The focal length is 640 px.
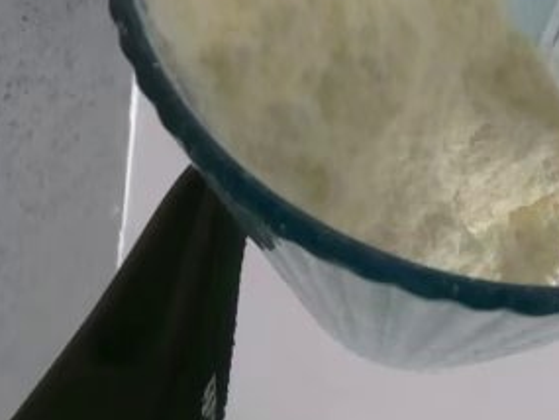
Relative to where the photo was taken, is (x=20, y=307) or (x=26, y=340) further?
(x=26, y=340)

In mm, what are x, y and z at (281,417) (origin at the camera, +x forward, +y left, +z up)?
(620, -4, -198)

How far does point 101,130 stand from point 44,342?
8.55 inches

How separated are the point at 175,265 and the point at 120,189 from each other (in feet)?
1.40

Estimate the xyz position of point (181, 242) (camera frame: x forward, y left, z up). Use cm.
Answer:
(9.8, 1.4, -0.5)

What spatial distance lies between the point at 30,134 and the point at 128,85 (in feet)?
0.30

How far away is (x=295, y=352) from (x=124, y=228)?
181 millimetres

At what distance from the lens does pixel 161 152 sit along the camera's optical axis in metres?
0.49

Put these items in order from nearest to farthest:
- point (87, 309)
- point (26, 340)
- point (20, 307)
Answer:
point (20, 307) → point (26, 340) → point (87, 309)

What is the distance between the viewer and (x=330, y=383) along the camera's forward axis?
566 mm

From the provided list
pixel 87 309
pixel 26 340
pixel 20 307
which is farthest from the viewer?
pixel 87 309

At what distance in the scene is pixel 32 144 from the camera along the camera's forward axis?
1.163ft

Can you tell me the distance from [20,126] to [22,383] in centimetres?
30.0

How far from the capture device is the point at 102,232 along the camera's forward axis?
52.8cm

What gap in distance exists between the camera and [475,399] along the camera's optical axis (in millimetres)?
492

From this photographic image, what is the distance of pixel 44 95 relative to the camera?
33.6 cm

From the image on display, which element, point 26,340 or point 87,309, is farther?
point 87,309

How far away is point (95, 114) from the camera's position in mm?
401

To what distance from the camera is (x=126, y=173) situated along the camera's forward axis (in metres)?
0.51

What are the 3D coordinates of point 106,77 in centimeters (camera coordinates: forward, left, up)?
(38.6, 9.6, 7.6)

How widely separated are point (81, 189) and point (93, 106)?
2.89 inches

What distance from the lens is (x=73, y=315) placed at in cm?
58.2
